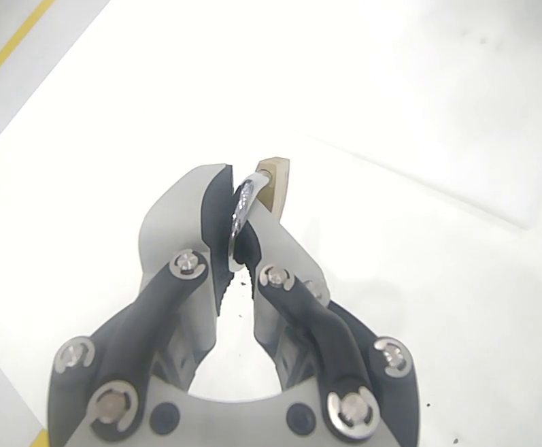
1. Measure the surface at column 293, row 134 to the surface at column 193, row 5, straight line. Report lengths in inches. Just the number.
8.3
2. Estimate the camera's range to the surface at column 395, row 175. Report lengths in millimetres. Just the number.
267
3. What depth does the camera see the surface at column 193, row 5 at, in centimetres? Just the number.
34.4
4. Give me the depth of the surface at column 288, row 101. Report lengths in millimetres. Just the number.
297
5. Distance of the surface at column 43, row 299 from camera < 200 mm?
no
